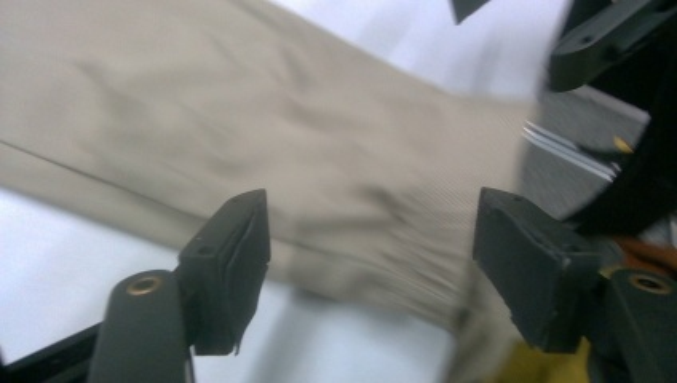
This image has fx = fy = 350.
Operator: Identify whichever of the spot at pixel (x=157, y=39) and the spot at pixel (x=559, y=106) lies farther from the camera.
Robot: The spot at pixel (x=559, y=106), by depth.
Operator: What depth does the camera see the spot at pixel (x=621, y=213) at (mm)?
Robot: Somewhere near 380 millimetres.
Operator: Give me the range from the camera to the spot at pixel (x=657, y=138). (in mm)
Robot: Its depth is about 323 millimetres.
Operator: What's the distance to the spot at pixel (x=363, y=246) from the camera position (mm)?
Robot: The depth is 163 millimetres.
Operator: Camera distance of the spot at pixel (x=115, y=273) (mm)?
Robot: Depth: 137 millimetres.
